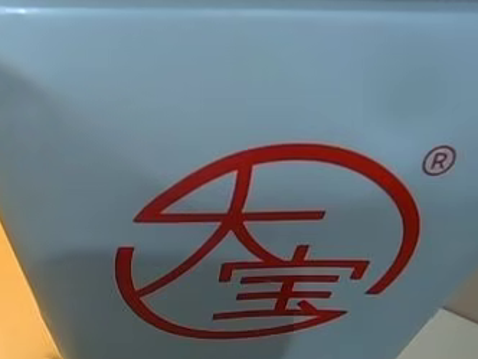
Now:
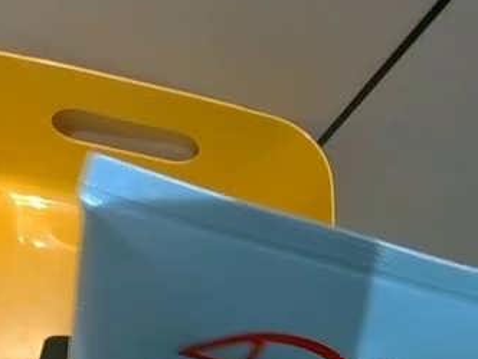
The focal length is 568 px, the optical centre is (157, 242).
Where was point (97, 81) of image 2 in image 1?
hidden
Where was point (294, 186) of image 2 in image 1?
hidden
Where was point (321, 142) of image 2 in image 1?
hidden
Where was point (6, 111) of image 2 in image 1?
hidden
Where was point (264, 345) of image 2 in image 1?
on the gripper
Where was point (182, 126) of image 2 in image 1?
hidden
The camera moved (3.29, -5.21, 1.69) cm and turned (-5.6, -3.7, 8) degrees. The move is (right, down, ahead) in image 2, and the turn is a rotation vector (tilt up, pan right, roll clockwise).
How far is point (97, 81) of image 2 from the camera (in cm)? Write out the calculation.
In image 1: hidden, so can't triangulate
Depth ≈ 27.1 cm
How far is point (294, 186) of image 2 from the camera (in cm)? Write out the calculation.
In image 1: hidden, so can't triangulate
Depth ≈ 30.0 cm
